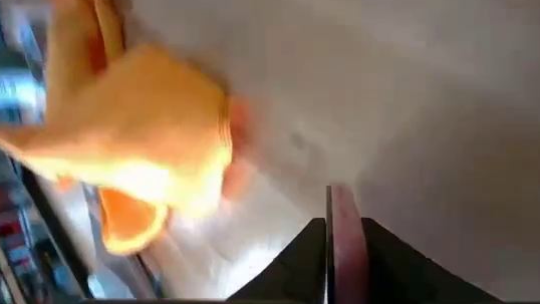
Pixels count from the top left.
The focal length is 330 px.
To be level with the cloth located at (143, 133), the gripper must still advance 8.0 centimeters.
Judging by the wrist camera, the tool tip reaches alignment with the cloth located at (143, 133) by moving up.
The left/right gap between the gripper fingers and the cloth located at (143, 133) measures 10.6 centimeters to the left.
